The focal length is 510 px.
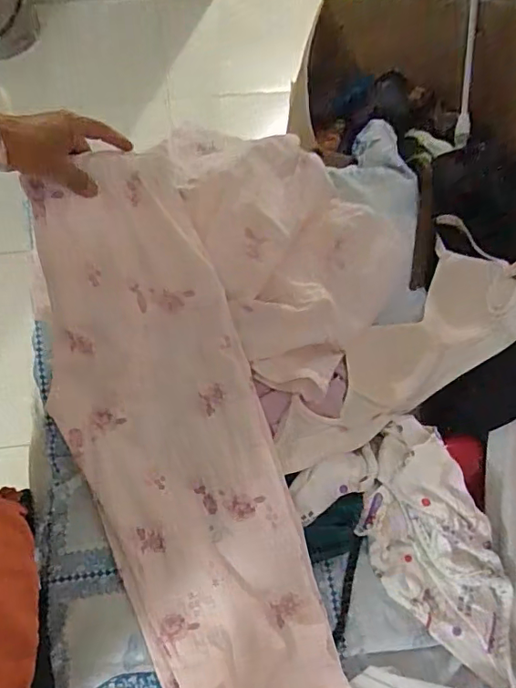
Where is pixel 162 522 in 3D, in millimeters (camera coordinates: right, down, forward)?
(-123, 231, 623)

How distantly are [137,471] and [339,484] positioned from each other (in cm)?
26.3

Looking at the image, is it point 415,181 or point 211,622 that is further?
point 415,181

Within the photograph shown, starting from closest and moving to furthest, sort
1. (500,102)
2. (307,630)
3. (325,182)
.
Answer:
(307,630)
(325,182)
(500,102)

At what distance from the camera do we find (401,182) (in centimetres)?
80.7

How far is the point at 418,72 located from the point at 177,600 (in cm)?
157.5

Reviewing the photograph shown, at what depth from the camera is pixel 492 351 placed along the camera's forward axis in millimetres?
721

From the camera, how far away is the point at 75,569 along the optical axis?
61.4 cm

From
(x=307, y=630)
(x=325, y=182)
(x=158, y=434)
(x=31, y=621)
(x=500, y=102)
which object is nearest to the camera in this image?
(x=31, y=621)

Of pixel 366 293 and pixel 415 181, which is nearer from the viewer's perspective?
pixel 366 293

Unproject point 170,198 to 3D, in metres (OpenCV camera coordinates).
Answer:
(-0.100, -0.159, 0.614)

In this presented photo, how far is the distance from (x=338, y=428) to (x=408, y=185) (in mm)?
381

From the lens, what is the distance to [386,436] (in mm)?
694

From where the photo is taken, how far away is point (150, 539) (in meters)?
0.614

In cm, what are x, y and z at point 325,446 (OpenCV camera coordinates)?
(8.5, 13.5, 64.8)

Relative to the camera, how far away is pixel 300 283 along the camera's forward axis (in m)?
0.683

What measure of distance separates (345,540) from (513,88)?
144.5 cm

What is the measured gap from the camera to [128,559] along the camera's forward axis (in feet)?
1.987

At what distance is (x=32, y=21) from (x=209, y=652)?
2.303 metres

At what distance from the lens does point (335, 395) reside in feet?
2.302

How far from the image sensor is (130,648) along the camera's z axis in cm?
56.9

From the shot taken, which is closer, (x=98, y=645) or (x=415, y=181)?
(x=98, y=645)

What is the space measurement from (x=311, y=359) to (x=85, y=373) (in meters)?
0.293
